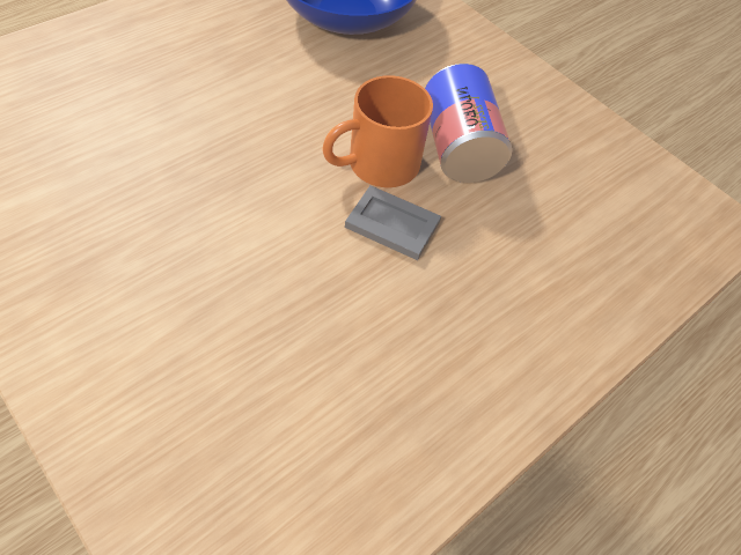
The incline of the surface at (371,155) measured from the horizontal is 90 deg.
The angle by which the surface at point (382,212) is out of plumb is 89 deg.
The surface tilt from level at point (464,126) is 27 deg.
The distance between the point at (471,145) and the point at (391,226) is 11.2 cm.
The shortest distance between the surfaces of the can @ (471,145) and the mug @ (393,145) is 1.0 cm.
